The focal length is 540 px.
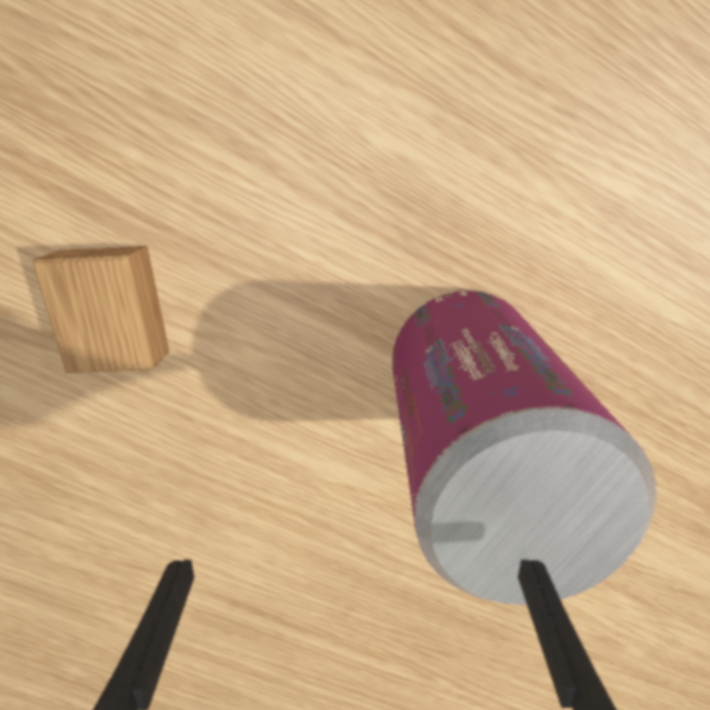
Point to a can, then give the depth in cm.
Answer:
[512,454], 13.2 cm

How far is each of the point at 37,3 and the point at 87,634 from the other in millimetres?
324

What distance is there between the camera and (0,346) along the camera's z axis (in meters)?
0.25

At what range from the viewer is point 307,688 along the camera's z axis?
13.39 inches

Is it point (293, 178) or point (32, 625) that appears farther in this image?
point (32, 625)

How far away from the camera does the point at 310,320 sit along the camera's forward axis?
24.8 centimetres

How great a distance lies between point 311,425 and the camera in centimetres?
26.8

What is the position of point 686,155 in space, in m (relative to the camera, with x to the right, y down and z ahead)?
(0.136, -0.082, 0.221)

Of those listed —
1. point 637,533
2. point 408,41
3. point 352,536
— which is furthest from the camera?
point 352,536

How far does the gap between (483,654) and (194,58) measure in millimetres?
353

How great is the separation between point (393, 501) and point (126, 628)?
0.18m

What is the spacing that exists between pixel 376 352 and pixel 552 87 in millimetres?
130

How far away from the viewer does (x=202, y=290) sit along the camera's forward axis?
0.798 feet

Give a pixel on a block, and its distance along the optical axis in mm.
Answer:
[103,308], 222 mm

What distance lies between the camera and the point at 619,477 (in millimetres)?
135

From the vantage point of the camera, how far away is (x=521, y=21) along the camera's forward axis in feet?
0.67

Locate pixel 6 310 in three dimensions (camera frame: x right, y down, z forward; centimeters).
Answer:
(-15.7, -2.0, 24.7)

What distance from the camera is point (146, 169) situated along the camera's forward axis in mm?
225

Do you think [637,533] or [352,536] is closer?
[637,533]
